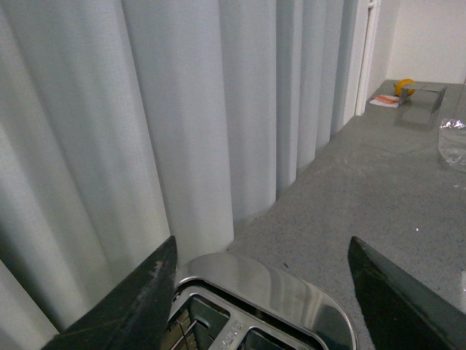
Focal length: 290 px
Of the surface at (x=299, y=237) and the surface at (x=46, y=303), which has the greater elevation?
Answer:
the surface at (x=46, y=303)
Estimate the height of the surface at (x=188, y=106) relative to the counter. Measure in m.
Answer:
0.263m
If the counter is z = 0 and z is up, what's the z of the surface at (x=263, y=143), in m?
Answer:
0.147m
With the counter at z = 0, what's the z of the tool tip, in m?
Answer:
0.299m
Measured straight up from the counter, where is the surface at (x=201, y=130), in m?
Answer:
0.228m
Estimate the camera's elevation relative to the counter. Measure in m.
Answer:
0.370m
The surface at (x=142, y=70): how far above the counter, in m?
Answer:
0.315m
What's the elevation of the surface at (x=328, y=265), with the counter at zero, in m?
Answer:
0.000m
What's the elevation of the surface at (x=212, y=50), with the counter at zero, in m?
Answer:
0.327m
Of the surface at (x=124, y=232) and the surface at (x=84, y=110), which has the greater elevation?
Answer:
the surface at (x=84, y=110)
